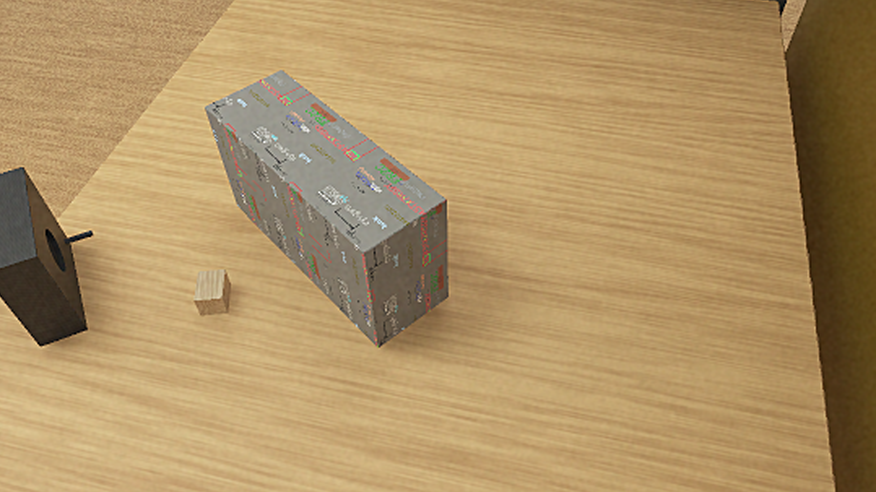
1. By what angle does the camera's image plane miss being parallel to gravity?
approximately 49°
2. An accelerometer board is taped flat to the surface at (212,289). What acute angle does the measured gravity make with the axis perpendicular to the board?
approximately 1°
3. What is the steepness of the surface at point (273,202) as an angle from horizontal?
approximately 90°
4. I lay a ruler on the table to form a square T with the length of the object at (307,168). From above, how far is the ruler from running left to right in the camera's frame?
approximately 40°
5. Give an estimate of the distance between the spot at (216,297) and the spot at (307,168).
approximately 6 in
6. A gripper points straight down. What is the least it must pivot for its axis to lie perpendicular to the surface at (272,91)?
approximately 0°
